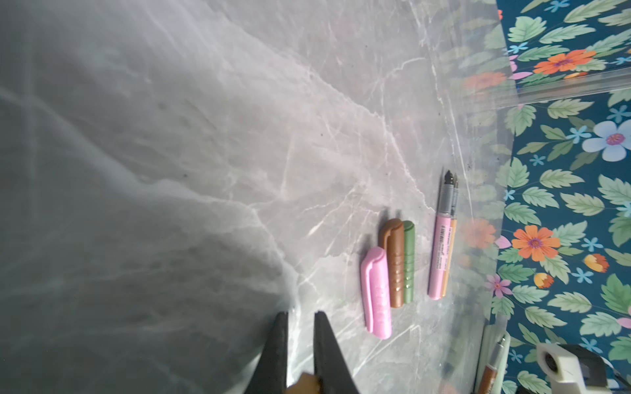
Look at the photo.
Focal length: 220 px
### How far should I advance the hand so its fingertips are level with the pink cap at <375, 288> (cm)? Just the number.
3.7

### Quick one: lateral offset from the jaws to the tan pen at <393, 235> (cm)?
right: 6.0

### How much further along its pointing direction must the tool tip go to reach the level of the tan pen at <393, 235> (cm)? Just the number.
5.7

### do i go right to grab the pink cap at <375, 288>? Reply YES or NO.
YES

### How far do you have to raise or lower the gripper, in its own frame, to point straight at the tan pen at <393, 235> (cm)?
up: 0.3

